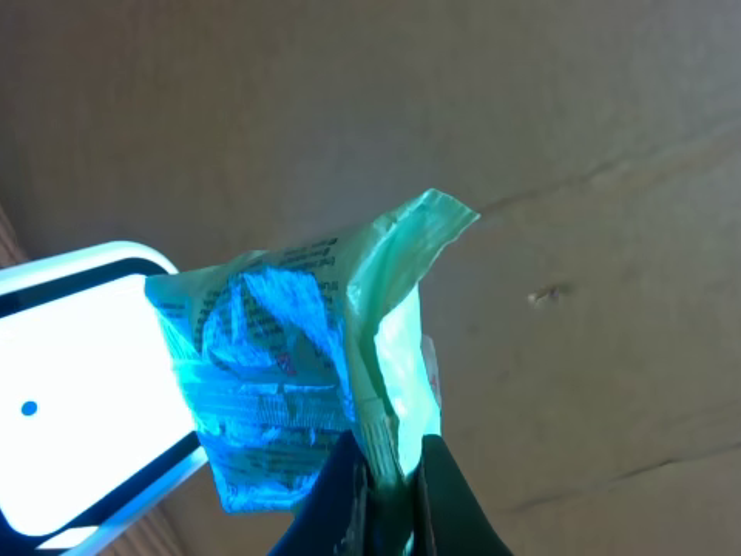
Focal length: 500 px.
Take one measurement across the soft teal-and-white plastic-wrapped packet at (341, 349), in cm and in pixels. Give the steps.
Physical size ≈ 4.7 cm
Opposite edges: (308, 244), (387, 495)
Size in pixels = √((387 - 308)² + (495 - 244)²) = 263 px
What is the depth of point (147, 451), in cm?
16.6
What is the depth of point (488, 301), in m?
0.231
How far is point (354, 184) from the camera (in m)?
0.230
